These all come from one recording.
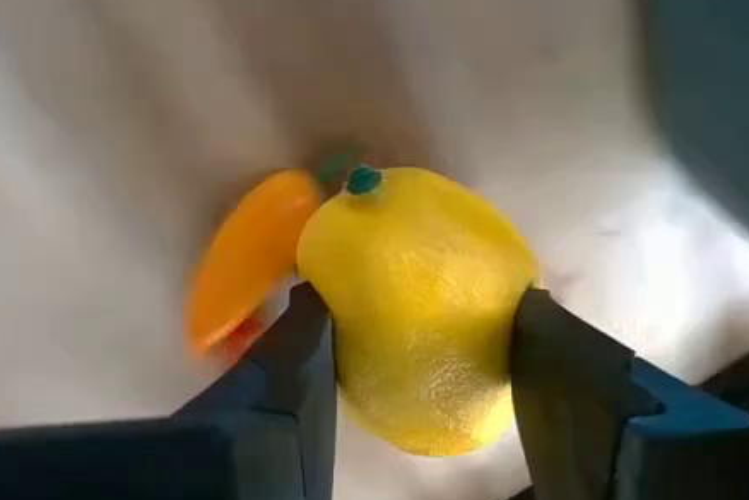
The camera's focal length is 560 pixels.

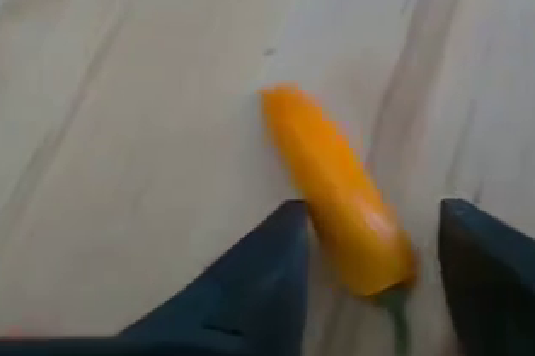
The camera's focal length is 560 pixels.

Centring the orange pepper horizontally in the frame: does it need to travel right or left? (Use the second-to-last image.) right
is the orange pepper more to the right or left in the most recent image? right
